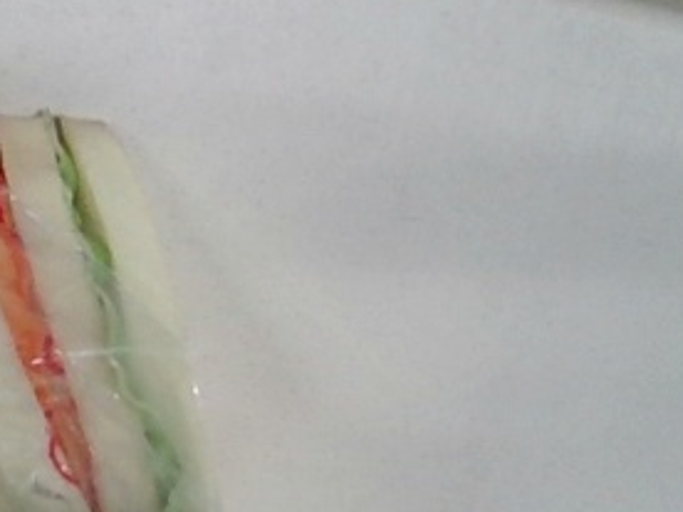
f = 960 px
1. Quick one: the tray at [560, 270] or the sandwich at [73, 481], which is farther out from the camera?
The tray.
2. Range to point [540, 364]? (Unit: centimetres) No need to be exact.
28 cm.
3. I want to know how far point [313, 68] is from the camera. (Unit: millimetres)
237 mm.
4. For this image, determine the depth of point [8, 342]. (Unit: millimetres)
167 mm.
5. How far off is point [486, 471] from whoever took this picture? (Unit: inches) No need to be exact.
11 in.
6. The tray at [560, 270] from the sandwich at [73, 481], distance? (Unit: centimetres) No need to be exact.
17 cm.
